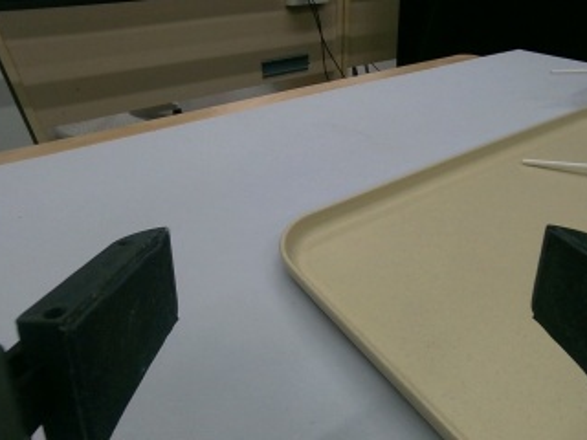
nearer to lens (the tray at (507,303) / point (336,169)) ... the tray at (507,303)
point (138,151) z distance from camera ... 363 mm
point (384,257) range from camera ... 223 mm
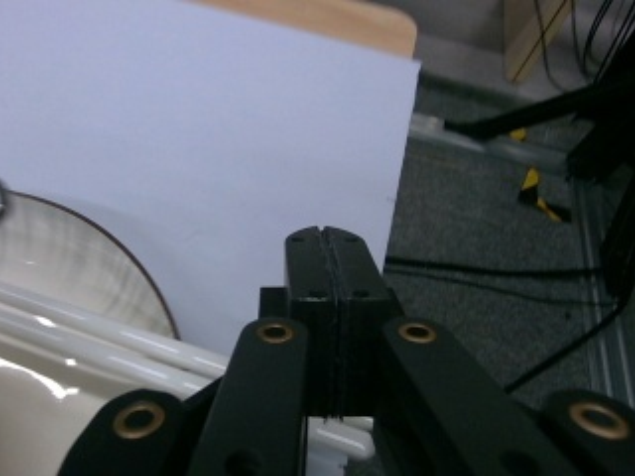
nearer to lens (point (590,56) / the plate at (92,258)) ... the plate at (92,258)
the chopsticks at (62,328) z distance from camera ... 121 mm
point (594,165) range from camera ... 1149 mm
